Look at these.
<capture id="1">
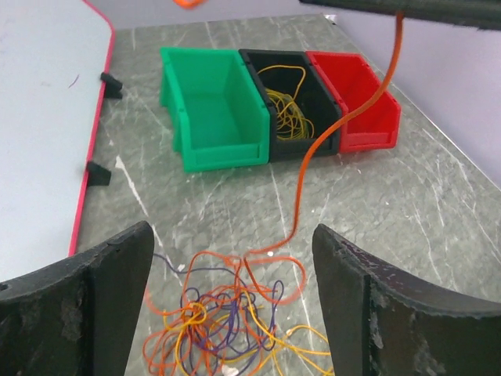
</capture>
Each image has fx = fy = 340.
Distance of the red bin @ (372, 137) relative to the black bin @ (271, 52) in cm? 21.2 cm.
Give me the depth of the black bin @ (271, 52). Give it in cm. 53.9 cm.
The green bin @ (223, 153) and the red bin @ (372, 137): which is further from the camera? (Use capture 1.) The red bin.
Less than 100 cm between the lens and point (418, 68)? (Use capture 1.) Yes.
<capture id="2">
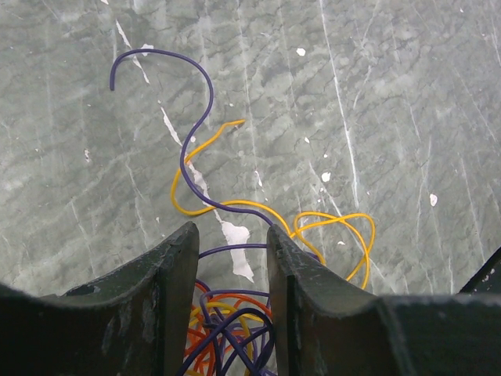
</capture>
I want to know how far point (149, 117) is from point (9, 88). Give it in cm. 6.9 cm.
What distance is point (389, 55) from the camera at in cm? 29.0 cm.
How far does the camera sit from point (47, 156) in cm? 16.9 cm.
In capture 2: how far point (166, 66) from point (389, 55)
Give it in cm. 19.5 cm.
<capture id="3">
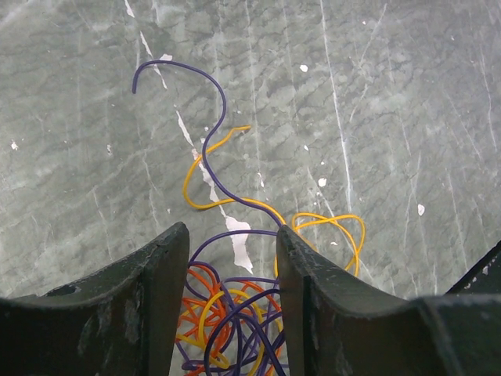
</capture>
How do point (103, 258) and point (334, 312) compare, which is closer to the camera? Point (334, 312).
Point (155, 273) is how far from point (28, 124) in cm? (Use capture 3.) 14.1 cm.
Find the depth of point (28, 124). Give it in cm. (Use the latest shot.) 18.1 cm.
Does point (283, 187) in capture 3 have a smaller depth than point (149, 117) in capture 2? No.
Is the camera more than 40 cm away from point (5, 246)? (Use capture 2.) No.
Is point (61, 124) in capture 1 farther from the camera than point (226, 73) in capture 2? Yes.
